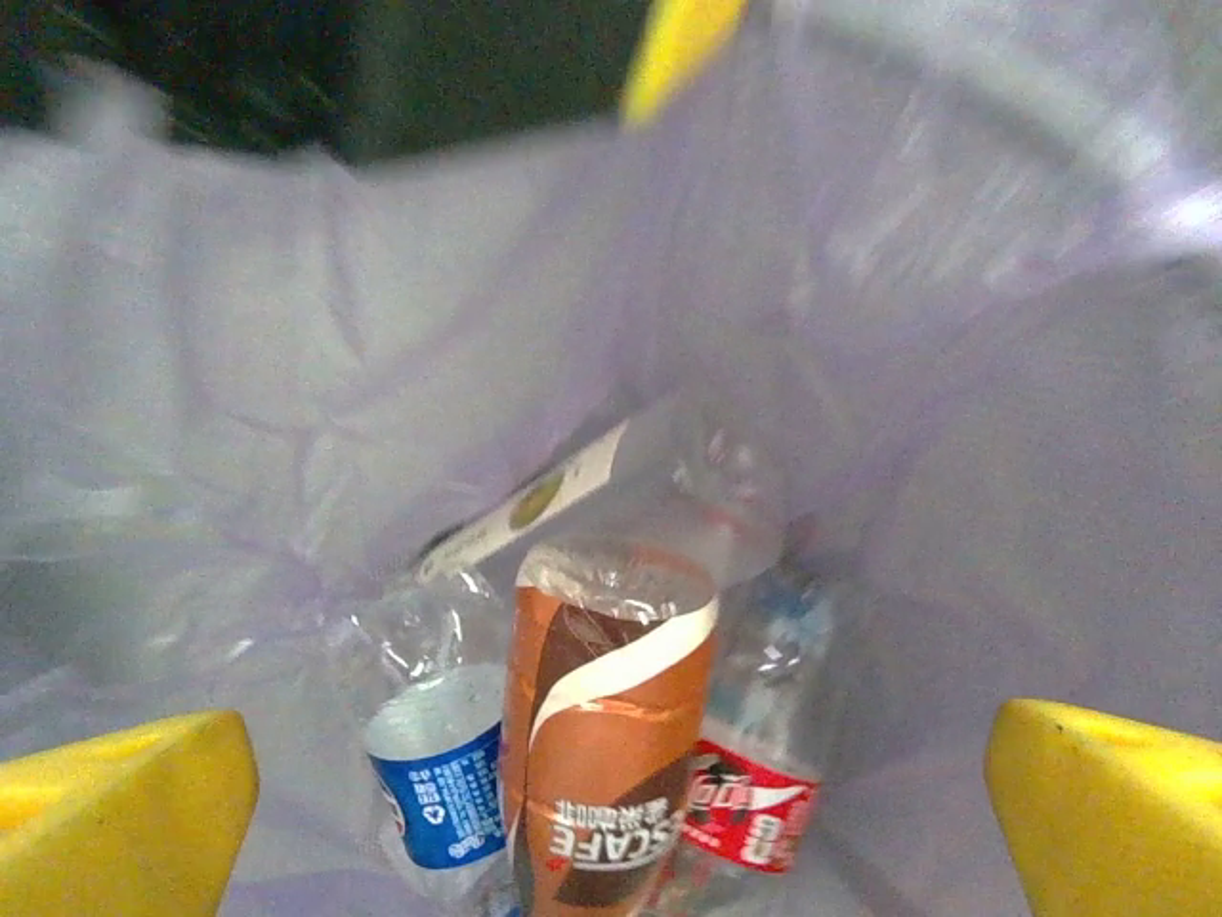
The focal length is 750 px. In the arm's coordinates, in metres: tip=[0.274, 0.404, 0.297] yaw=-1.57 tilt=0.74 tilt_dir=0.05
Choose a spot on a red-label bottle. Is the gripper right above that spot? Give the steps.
Red-label bottle: at (755, 818)
Going straight down, the gripper lands at: (640, 713)
Gap right in the picture ~ 0.035 m
Gap up in the picture ~ -0.036 m
Picture right, in the arm's axes = (cos(yaw), sin(yaw)) = (cos(-1.57), sin(-1.57)) = (0.001, -1.000)
Picture up, in the arm's axes = (-sin(yaw), cos(yaw)) = (1.000, 0.001)
Move = gap right * picture right + gap up * picture up = 0.035 * (0.001, -1.000) + (-0.036) * (1.000, 0.001) = (-0.036, -0.035) m
Goal = tip + move = (0.274, 0.404) + (-0.036, -0.035) = (0.238, 0.369) m
Length of the move = sqrt((-0.036)**2 + (-0.035)**2) = 0.050 m
Lined up (within 0.02 m)? 0.050 >= 0.02, so no
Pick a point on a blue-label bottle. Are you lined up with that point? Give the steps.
Blue-label bottle: at (434, 793)
Going straight down, the gripper lands at: (640, 713)
Gap right in the picture ~ -0.065 m
Gap up in the picture ~ -0.024 m
Picture right, in the arm's axes = (cos(yaw), sin(yaw)) = (cos(-1.57), sin(-1.57)) = (0.001, -1.000)
Picture up, in the arm's axes = (-sin(yaw), cos(yaw)) = (1.000, 0.001)
Move = gap right * picture right + gap up * picture up = -0.065 * (0.001, -1.000) + (-0.024) * (1.000, 0.001) = (-0.024, 0.065) m
Goal = tip + move = (0.274, 0.404) + (-0.024, 0.065) = (0.250, 0.469) m
Length of the move = sqrt((-0.024)**2 + 0.065**2) = 0.069 m
Lined up (within 0.02 m)? 0.069 >= 0.02, so no
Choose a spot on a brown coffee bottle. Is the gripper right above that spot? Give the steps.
Brown coffee bottle: at (611, 746)
Going straight down, the gripper lands at: (640, 713)
Gap right in the picture ~ -0.007 m
Gap up in the picture ~ -0.008 m
Picture right, in the arm's axes = (cos(yaw), sin(yaw)) = (cos(-1.57), sin(-1.57)) = (0.001, -1.000)
Picture up, in the arm's axes = (-sin(yaw), cos(yaw)) = (1.000, 0.001)
Move = gap right * picture right + gap up * picture up = -0.007 * (0.001, -1.000) + (-0.008) * (1.000, 0.001) = (-0.008, 0.007) m
Goal = tip + move = (0.274, 0.404) + (-0.008, 0.007) = (0.266, 0.411) m
Length of the move = sqrt((-0.008)**2 + 0.007**2) = 0.011 m
Lined up (within 0.02 m)? 0.011 < 0.02, so yes
